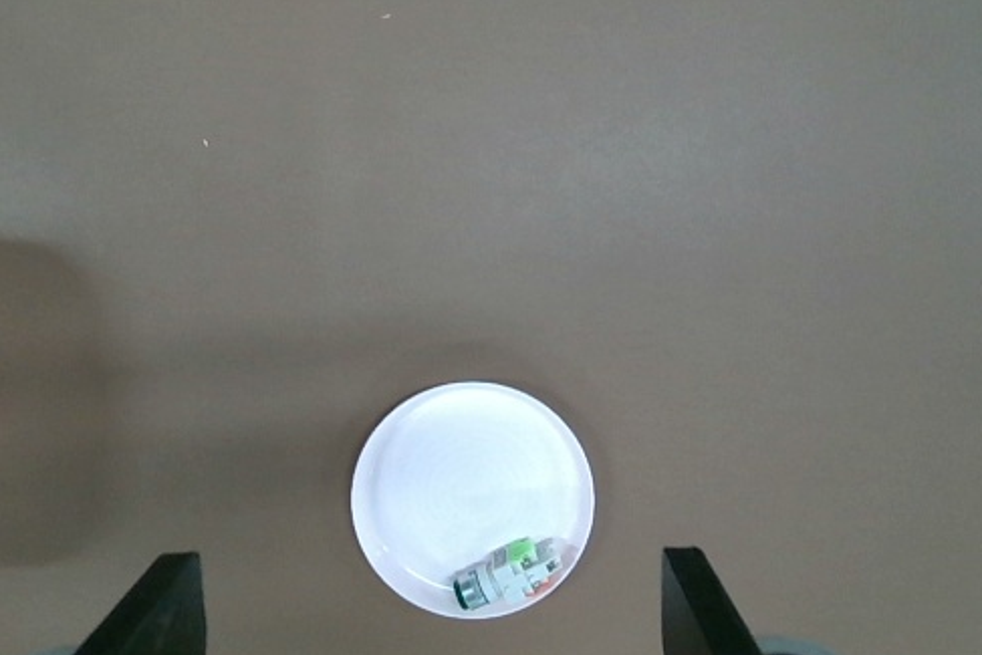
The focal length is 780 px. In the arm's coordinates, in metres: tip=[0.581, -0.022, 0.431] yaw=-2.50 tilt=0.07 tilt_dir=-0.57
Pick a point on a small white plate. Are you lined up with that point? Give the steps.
Small white plate: pixel (472, 468)
Going straight down, the gripper lands at: (480, 331)
Error right in the image ≈ -0.007 m
Error up in the image ≈ -0.106 m
Image right, in the arm's axes = (cos(yaw), sin(yaw)) = (cos(-2.50), sin(-2.50)) = (-0.801, -0.598)
Image up, in the arm's axes = (-sin(yaw), cos(yaw)) = (0.598, -0.801)
Move = error right × image right + error up × image up = -0.007 × (-0.801, -0.598) + (-0.106) × (0.598, -0.801) = (-0.058, 0.089) m
Target = tip + move = (0.581, -0.022) + (-0.058, 0.089) = (0.523, 0.067) m
Length of the move = √((-0.058)² + 0.089²) = 0.106 m
Lined up (within 0.02 m)? 0.106 ≥ 0.02, so no
